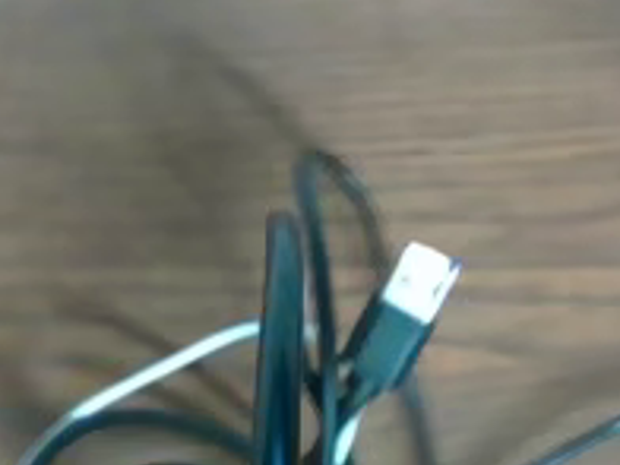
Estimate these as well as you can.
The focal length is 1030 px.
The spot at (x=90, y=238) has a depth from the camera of 362 mm.
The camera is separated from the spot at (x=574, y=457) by 370 mm.
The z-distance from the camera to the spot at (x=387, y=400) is 364 mm.
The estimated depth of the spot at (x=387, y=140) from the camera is 399 mm.
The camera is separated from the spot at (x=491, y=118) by 412 mm.
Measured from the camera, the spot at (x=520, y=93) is 418 mm away.
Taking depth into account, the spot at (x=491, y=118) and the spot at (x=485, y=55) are 28 mm apart.
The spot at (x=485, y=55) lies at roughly 421 mm from the camera.
